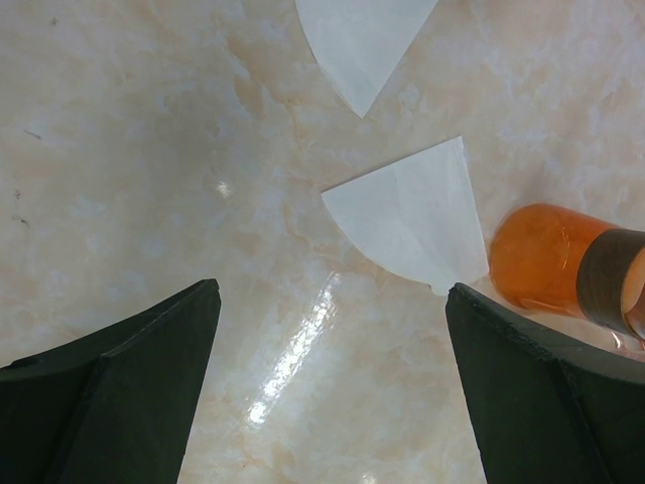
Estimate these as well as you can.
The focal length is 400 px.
Please tell me the depth of pixel (283, 38) as seen from the camera. Report lengths in mm. Roughly is fine. -> 247 millimeters
How much distance separates the camera from pixel (100, 197) (mm)? Roughly is fine. -> 230 millimeters
Which is more close to camera, pixel (203, 95) or pixel (388, 344)? -> pixel (203, 95)
Is the separation between pixel (567, 67) and the camera under 600 millimeters? True or false? -> true
How far from pixel (269, 135) is pixel (567, 67) (mm)? Roughly is fine. -> 254 millimeters
Pixel (269, 135): less than 600 millimeters from camera? True or false? -> true
Calculate the distance from pixel (459, 84) to pixel (203, 95). Report lengths in mm. Roughly is fine. -> 183 millimeters
